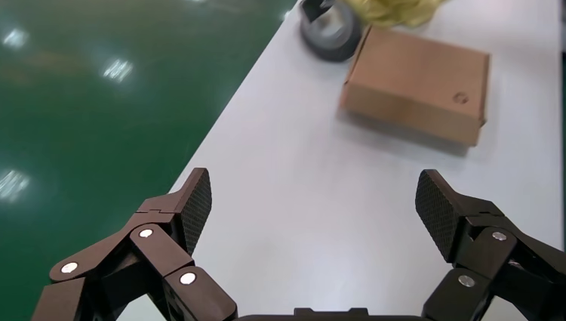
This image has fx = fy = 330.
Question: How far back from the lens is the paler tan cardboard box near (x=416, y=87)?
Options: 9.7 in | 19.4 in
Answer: 19.4 in

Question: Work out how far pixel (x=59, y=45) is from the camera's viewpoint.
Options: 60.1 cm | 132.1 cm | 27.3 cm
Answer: 60.1 cm

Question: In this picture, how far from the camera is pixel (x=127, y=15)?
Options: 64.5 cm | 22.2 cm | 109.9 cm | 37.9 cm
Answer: 64.5 cm

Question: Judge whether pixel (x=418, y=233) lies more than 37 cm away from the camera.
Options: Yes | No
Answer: Yes

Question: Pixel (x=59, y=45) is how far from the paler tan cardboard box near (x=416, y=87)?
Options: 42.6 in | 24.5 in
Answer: 24.5 in

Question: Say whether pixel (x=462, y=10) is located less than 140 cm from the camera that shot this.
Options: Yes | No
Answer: Yes

